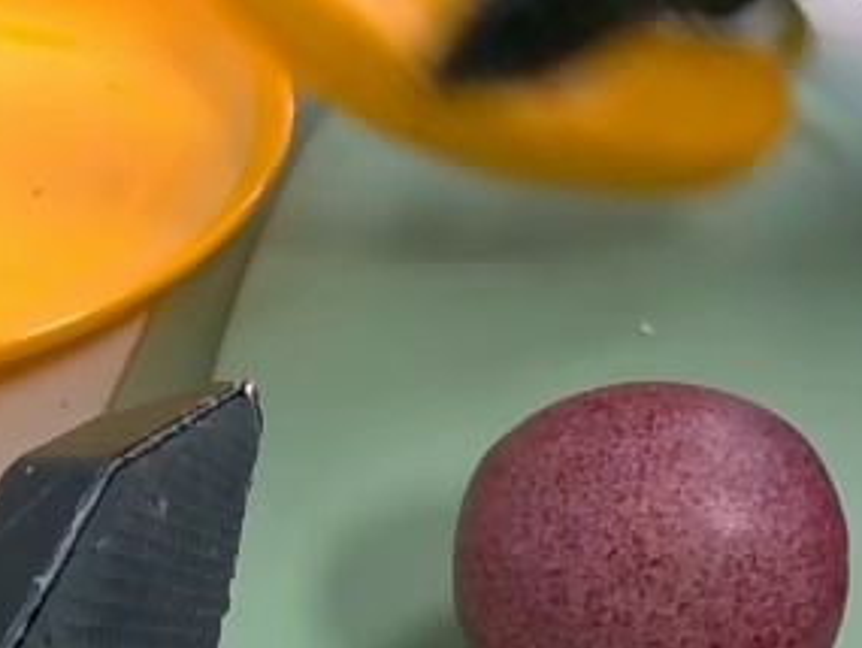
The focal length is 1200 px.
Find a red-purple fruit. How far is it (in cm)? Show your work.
Location: (651, 561)
Opposite edges: (455, 567), (848, 567)
Size in the image = 848 - 455 = 393 px
Real size ~ 5.9 cm
Distance = focal length * real size / size in the image = 1200 * 5.9 / 393 = 18.0 cm
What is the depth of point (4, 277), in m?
0.262
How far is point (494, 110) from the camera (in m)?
0.234
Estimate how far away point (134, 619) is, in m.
0.075
